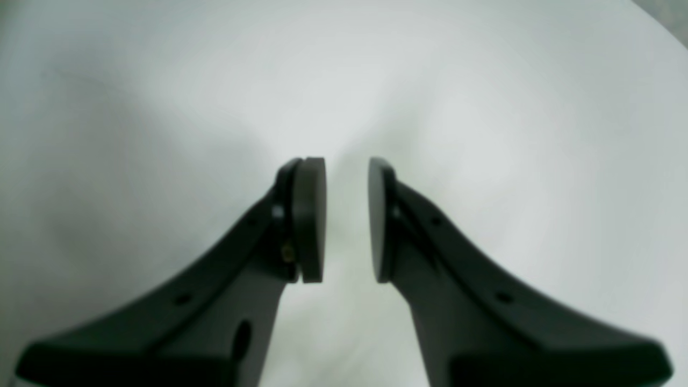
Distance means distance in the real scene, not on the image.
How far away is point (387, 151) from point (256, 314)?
20.9 cm

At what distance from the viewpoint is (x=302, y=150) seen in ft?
0.842

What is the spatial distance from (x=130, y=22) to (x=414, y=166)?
29.7 cm

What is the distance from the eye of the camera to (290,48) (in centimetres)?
28.4

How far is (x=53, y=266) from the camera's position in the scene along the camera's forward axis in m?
0.212

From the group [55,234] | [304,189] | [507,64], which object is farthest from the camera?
[507,64]

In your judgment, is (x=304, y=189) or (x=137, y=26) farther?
(x=137, y=26)

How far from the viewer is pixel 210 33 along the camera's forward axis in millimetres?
279

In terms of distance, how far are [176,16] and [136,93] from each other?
89 millimetres

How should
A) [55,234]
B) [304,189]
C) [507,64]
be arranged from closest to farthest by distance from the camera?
[304,189]
[55,234]
[507,64]

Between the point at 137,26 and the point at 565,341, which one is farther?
the point at 137,26

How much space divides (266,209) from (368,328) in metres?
0.171

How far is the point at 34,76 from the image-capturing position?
24.9 centimetres

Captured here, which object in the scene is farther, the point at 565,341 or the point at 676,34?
the point at 676,34

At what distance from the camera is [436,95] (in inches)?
11.25

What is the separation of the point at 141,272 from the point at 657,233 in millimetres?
446

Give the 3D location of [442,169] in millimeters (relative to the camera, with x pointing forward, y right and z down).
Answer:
(266, 88, -22)

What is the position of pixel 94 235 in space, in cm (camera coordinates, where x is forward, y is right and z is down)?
(22.0, -18.9, 3.1)

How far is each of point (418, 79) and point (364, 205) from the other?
140 millimetres

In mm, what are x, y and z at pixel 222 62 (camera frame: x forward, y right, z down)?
(272, -113, -122)

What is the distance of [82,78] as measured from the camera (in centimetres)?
25.3

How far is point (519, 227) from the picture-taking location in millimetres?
258

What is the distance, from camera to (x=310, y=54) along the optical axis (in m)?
0.284
